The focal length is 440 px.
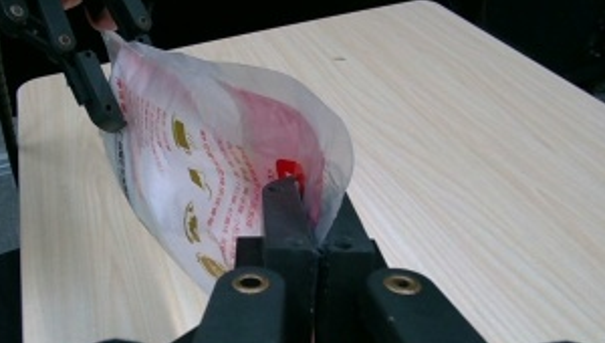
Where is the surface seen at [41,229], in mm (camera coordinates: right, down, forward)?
(-218, 48, 344)

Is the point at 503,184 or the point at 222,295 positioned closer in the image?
the point at 222,295

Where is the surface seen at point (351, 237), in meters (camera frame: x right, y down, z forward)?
(0.009, 0.013, 0.084)

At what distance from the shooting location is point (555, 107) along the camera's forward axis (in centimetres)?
49.9

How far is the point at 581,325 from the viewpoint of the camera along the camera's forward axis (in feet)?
1.027

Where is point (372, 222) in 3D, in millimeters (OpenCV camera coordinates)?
(56, 43, 368)

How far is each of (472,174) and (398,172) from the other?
0.223ft

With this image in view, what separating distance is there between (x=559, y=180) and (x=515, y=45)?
1276 millimetres

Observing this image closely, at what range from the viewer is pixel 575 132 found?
1.545ft

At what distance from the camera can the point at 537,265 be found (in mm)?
348

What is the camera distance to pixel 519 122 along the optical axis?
18.82 inches

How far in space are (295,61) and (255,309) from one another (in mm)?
509

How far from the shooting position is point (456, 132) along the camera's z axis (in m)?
0.461

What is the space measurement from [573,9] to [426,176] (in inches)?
51.07

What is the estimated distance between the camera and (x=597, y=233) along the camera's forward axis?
37.4 centimetres

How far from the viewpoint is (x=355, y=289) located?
0.079 metres

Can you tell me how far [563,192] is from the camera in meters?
0.406

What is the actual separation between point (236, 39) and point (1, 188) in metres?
0.970

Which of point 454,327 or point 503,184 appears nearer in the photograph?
point 454,327

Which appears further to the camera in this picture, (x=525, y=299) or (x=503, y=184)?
(x=503, y=184)

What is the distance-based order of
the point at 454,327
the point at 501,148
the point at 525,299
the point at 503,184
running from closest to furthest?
the point at 454,327 → the point at 525,299 → the point at 503,184 → the point at 501,148

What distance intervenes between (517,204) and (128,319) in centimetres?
33.0

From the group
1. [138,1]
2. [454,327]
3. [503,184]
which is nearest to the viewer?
[454,327]
